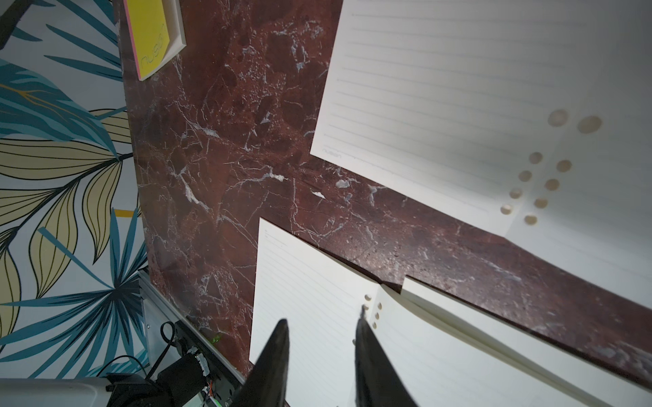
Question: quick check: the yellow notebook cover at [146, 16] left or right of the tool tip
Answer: left

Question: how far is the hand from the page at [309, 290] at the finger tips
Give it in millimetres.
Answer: 147 millimetres

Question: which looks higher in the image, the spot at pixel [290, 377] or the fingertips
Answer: the fingertips

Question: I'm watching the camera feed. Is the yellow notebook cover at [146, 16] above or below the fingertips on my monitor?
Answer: above

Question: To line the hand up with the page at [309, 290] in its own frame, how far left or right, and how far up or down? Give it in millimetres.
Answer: left 13 millimetres, down 96 millimetres

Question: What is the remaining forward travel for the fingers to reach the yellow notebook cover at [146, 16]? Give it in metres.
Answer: 0.331 metres

